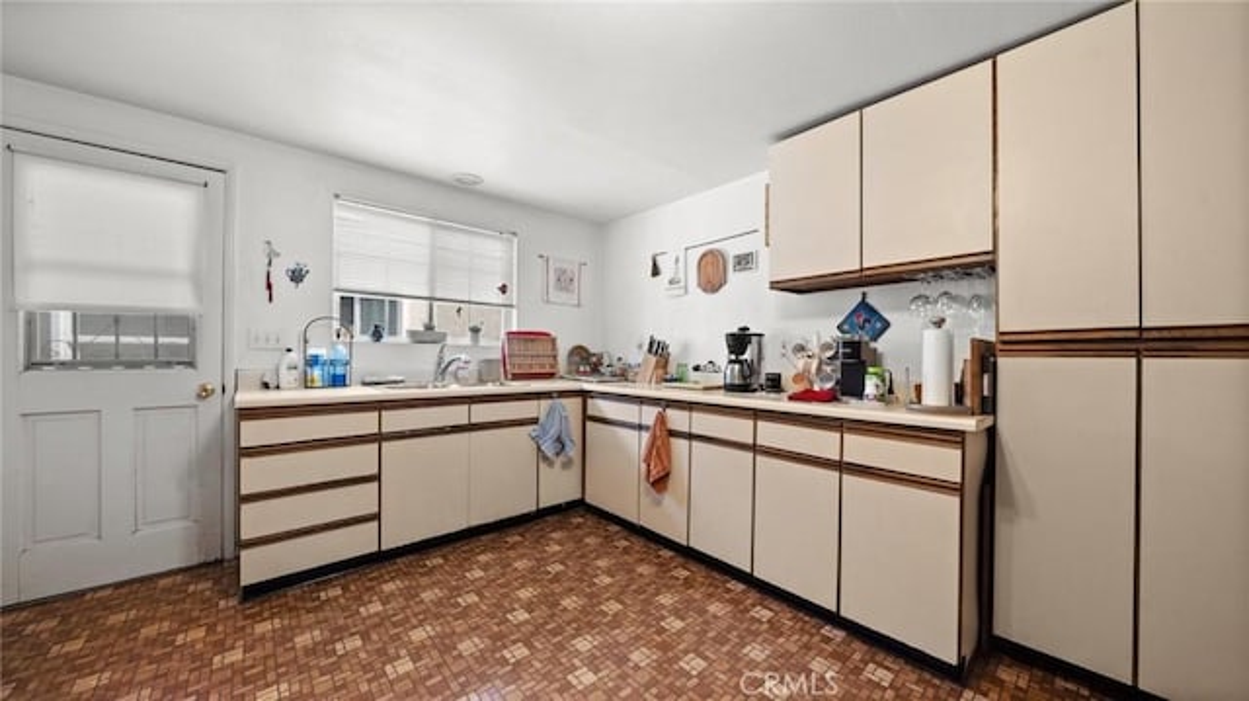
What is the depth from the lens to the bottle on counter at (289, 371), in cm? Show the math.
Opposite edges: (289, 347), (289, 389)
Real size across the line of sight ≈ 24.9 cm
Size in the image = 389 - 347 = 42 px
Focal length ≈ 460 px
Depth = focal length · real size / size in the image = 460 · 24.9 / 42 = 272.7 cm
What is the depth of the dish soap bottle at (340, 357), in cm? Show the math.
Opposite edges: (340, 328), (337, 387)
Real size across the line of sight ≈ 36.9 cm
Size in the image = √((340 - 337)² + (387 - 328)²) = 59 px
Depth = focal length · real size / size in the image = 460 · 36.9 / 59 = 287.7 cm
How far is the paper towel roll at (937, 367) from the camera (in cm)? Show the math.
Opposite edges: (937, 328), (937, 406)
Real size across the line of sight ≈ 32.3 cm
Size in the image = 406 - 328 = 78 px
Depth = focal length · real size / size in the image = 460 · 32.3 / 78 = 190.5 cm
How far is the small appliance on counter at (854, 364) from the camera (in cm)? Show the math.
Opposite edges: (856, 338), (857, 398)
Real size across the line of sight ≈ 30.8 cm
Size in the image = √((857 - 856)² + (398 - 338)²) = 60 px
Depth = focal length · real size / size in the image = 460 · 30.8 / 60 = 236.1 cm
